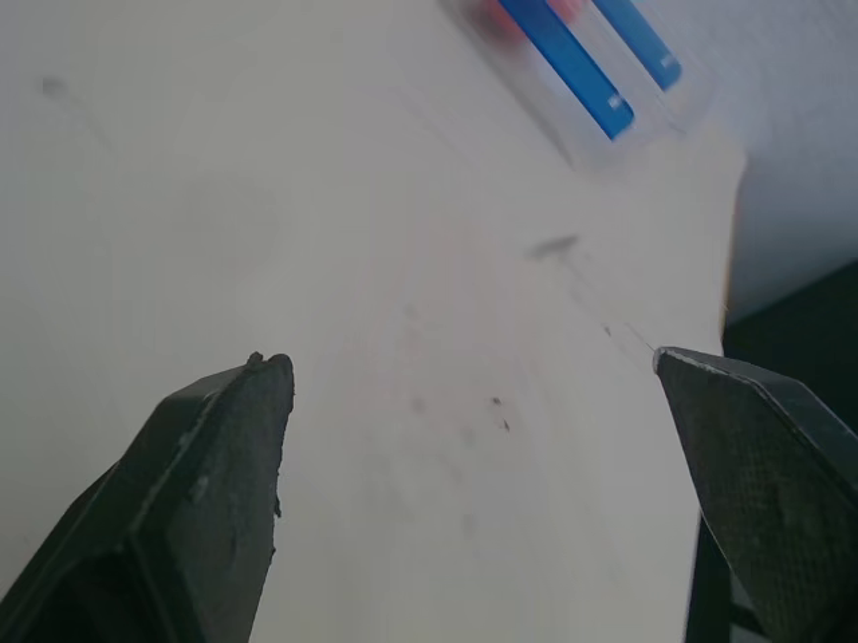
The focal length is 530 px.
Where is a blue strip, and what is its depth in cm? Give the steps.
Pixel: (582, 83)
Edges: (555, 71), (583, 49)
Size in pixels = √((583 - 555)² + (71 - 49)²) = 36 px
Actual size ≈ 2.4 cm
Distance from the camera = focal length · actual size / size in pixels = 530 · 2.4 / 36 = 35.3 cm
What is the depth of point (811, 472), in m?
0.061
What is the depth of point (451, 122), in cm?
29.6
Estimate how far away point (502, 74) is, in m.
0.354
